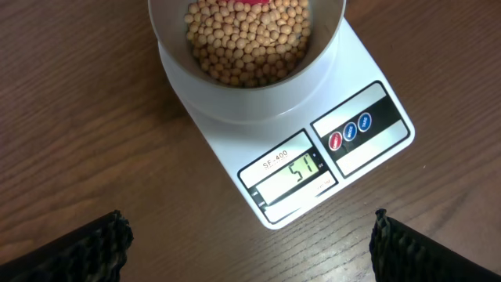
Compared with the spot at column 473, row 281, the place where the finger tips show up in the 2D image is higher.
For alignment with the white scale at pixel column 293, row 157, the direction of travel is right.
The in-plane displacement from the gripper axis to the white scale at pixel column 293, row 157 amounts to 34 millimeters to the right and 32 millimeters down.
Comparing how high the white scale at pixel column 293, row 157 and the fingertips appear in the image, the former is higher.
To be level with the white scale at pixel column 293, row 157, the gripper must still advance 113 millimeters.
